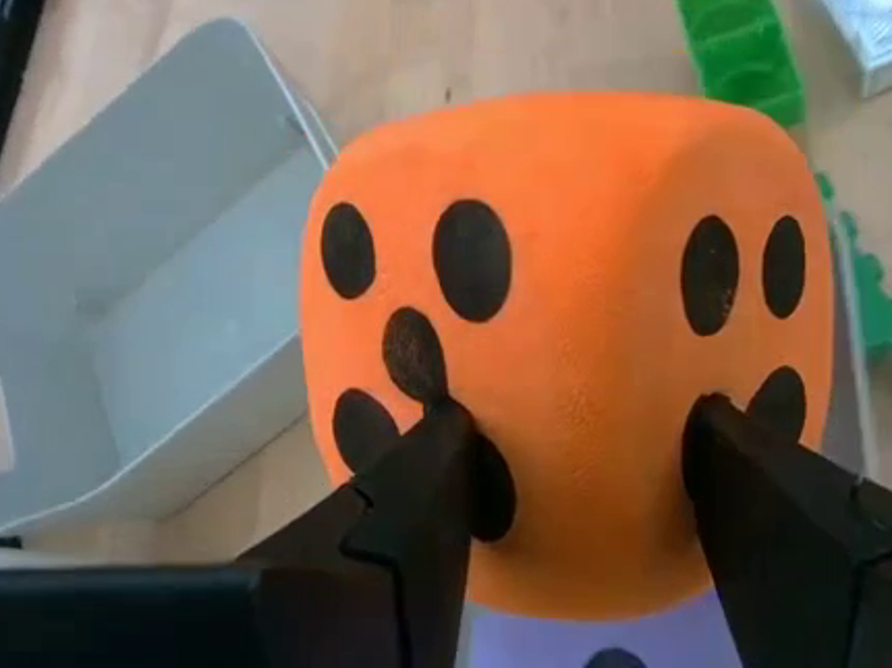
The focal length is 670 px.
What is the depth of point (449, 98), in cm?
32.6
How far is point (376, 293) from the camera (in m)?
0.103
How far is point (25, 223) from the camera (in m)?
0.298
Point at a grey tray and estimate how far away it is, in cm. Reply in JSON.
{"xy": [115, 305], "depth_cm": 34.9}
